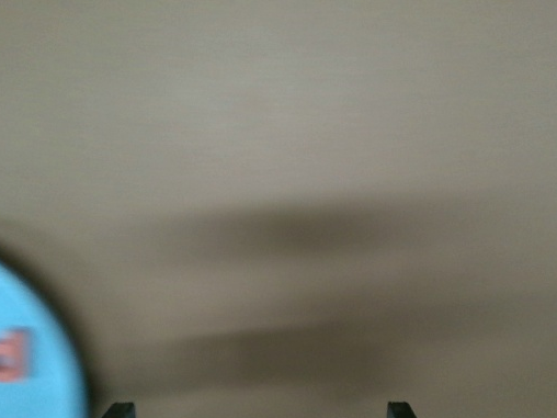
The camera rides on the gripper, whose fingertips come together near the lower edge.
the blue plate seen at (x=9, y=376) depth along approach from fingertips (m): 0.079
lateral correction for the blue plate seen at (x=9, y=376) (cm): left: 15.3
